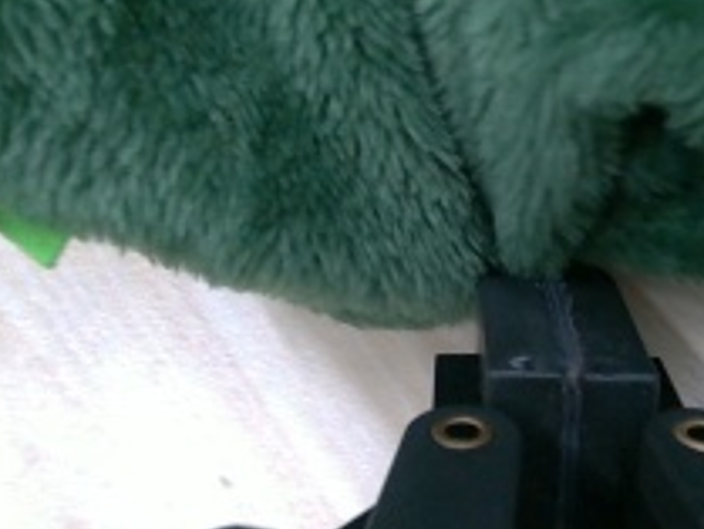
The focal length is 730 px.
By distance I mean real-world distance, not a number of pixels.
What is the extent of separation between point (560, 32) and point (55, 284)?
0.348ft

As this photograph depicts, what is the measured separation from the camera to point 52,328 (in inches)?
5.38

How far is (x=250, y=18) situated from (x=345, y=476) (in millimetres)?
67

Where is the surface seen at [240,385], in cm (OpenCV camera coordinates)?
(-1.7, 2.0, 12.3)

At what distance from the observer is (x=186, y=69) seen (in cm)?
9.2

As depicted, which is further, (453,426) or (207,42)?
(207,42)

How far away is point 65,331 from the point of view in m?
0.14

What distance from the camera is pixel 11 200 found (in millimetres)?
82

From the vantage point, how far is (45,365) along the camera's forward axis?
134 millimetres

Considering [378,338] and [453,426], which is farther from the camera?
[378,338]

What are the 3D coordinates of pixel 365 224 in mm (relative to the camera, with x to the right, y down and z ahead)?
(2, -5, 82)

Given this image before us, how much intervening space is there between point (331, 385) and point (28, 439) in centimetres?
5.1

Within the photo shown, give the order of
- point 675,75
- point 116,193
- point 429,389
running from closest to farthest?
point 675,75 → point 116,193 → point 429,389

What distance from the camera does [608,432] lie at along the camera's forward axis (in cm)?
7.0

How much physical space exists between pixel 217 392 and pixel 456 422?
0.208 feet

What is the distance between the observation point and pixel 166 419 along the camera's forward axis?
124mm

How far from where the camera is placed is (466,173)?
0.08 metres

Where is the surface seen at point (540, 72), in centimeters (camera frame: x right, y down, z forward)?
(1.8, -1.8, 6.8)

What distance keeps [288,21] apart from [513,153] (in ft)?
0.11

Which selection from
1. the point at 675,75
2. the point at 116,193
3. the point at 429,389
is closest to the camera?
the point at 675,75

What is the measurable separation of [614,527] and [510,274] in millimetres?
30

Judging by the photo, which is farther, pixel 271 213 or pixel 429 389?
pixel 429 389

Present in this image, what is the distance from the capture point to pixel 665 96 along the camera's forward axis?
2.47 inches
